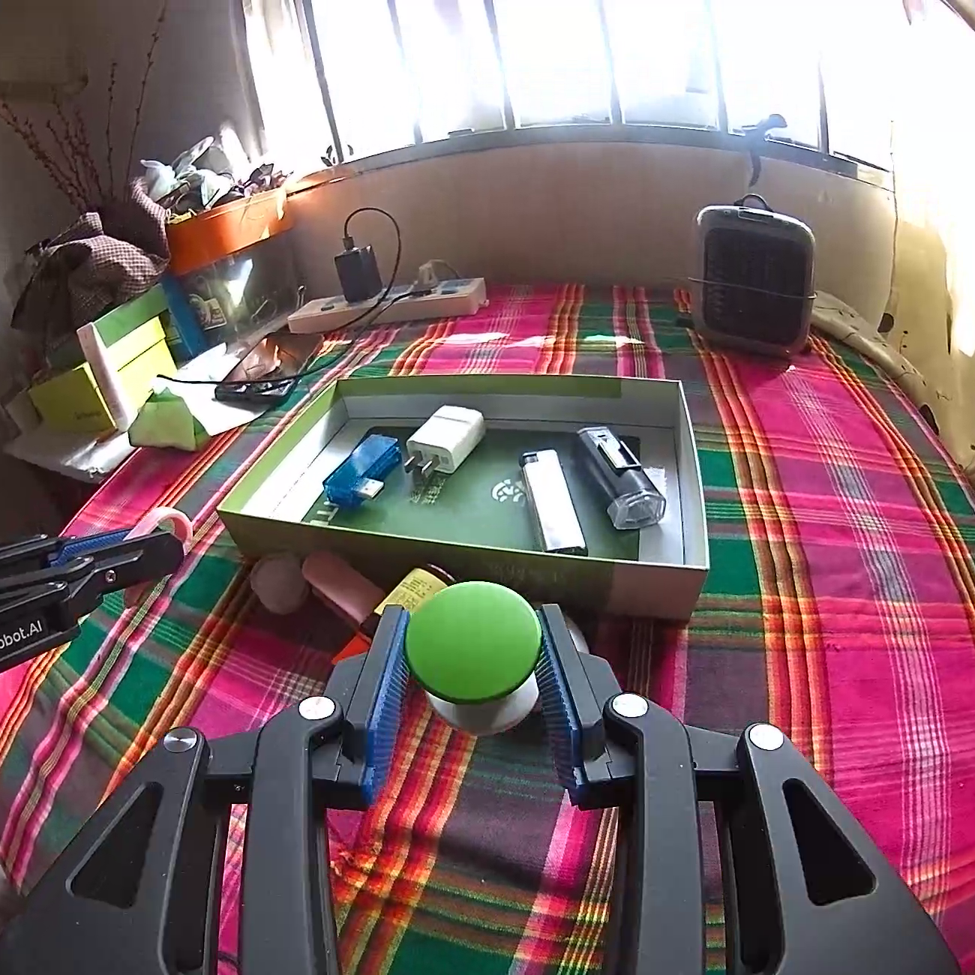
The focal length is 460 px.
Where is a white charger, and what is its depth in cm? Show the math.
Pixel: (446, 438)
Opposite edges: (419, 467), (476, 410)
Apparent span = √((476 − 419)² + (467 − 410)²) = 81 px
True span ≈ 5.0 cm
Depth = focal length × true span ÷ apparent span = 460 × 5.0 ÷ 81 = 28.4 cm
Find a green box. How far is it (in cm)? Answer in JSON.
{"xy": [634, 587], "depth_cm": 17.2}
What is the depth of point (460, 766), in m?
0.151
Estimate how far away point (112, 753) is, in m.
0.157
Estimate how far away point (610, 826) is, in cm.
12.5
